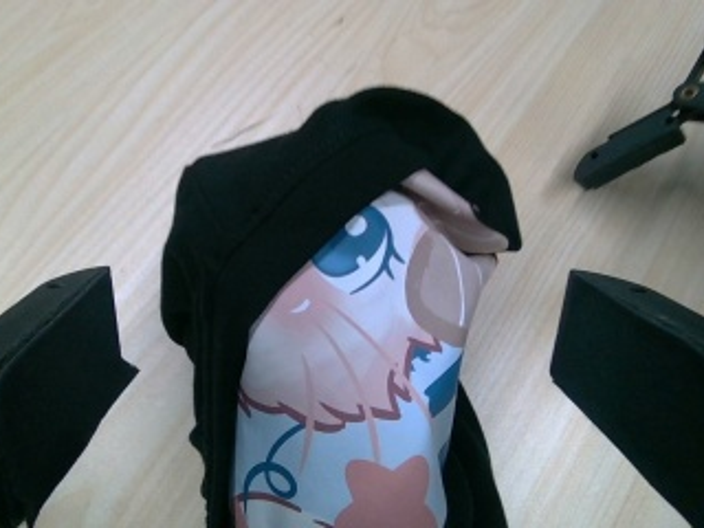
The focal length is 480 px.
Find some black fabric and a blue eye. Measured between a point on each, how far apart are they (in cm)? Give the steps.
Black fabric: at (267, 196), depth ~ 12.3 cm
Blue eye: at (359, 251), depth ~ 11.5 cm
Gap in the image plane ~ 2.7 cm
Depth gap = 12.3 - 11.5 = 0.8 cm
Straight-line distance = sqrt(gap in the image plane**2 + depth gap**2) = sqrt(2.7**2 + 0.8**2) = 2.8 cm
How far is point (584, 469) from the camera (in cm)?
17.7
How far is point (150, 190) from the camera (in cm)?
23.0
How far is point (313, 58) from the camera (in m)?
0.256
